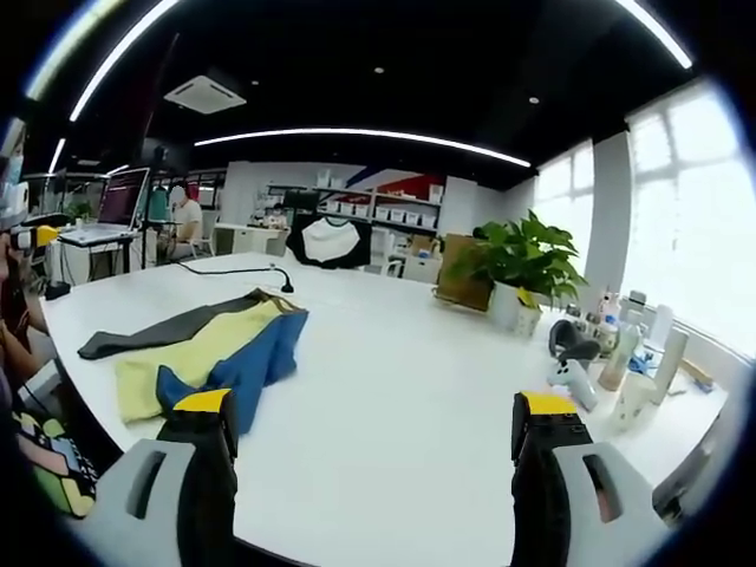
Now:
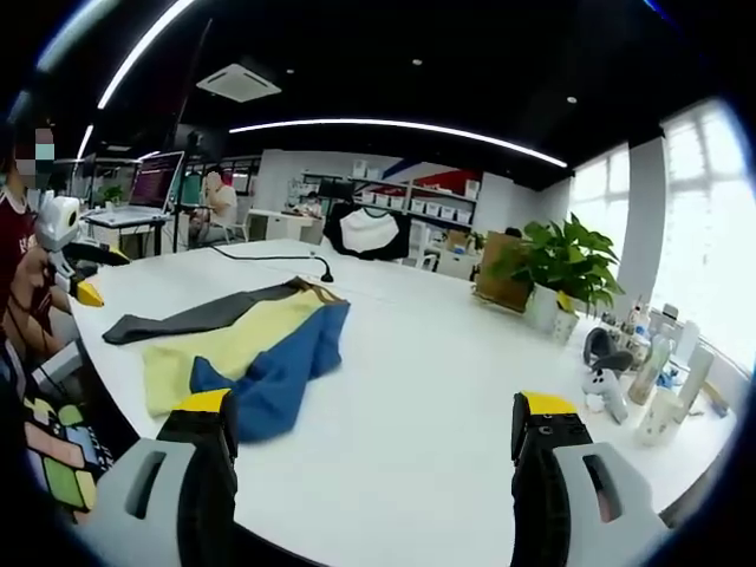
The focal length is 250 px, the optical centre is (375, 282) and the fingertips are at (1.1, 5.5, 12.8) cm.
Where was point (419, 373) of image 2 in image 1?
[376, 375]
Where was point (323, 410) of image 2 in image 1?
[281, 414]
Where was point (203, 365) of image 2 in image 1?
[167, 375]
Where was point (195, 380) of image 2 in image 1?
[160, 390]
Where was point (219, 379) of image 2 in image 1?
[183, 387]
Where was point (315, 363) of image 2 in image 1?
[271, 369]
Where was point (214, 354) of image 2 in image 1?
[177, 365]
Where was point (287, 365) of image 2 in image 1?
[244, 372]
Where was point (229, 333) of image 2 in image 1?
[191, 345]
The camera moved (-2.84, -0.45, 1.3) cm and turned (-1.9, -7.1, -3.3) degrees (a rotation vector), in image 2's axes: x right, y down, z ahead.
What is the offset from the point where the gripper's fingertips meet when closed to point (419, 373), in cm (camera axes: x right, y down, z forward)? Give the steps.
Match in image 1: (376, 375)
Lens distortion: too large to triangulate
Depth by eye ≈ 33.9 cm
Right of the camera ≈ 6.4 cm
Down from the camera ≈ 13.1 cm
Offset = (right, down, depth) - fingertips = (6.4, 13.1, 33.9) - (1.1, 5.5, 12.8) = (5.3, 7.6, 21.1) cm
Would closing now pinch that exact spot? no
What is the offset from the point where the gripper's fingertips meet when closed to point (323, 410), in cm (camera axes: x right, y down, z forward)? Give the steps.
Match in image 1: (281, 414)
Lens distortion: too large to triangulate
Depth by eye ≈ 23.4 cm
Right of the camera ≈ -5.5 cm
Down from the camera ≈ 13.4 cm
Offset = (right, down, depth) - fingertips = (-5.5, 13.4, 23.4) - (1.1, 5.5, 12.8) = (-6.6, 7.9, 10.6) cm
Would closing now pinch that exact spot? no
